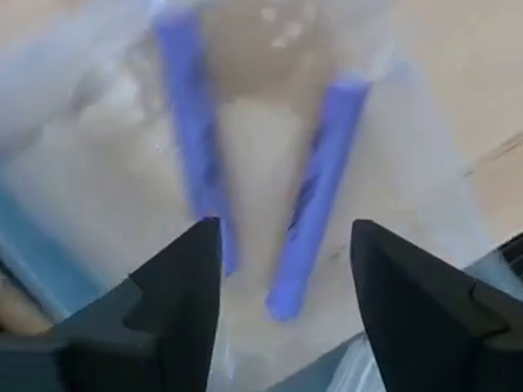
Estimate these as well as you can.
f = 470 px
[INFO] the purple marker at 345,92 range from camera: 8 inches
